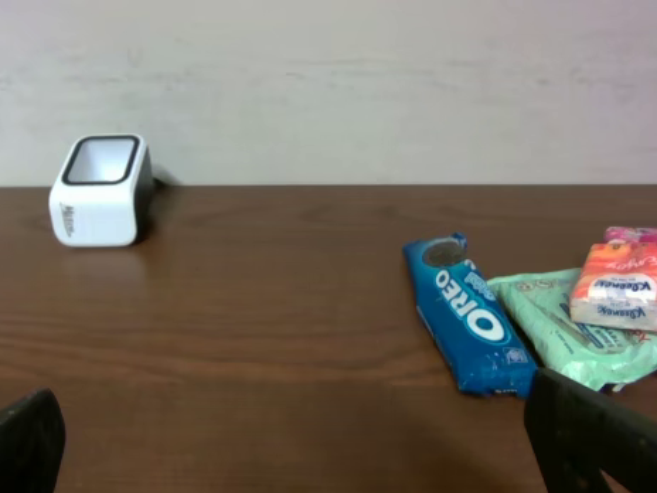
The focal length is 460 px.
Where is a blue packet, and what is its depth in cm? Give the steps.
Pixel: (466, 323)
Edge pixels: (433, 338), (498, 303)
Size in pixels = √((498 - 433)² + (338 - 303)²) = 74 px
True size ≈ 5.3 cm
Distance from the camera = focal length × true size / size in pixels = 460 × 5.3 / 74 = 32.9 cm
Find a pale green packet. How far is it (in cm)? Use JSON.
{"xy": [599, 354], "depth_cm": 29.3}
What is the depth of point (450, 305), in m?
0.346
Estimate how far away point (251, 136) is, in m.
0.590
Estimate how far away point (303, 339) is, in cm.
35.9
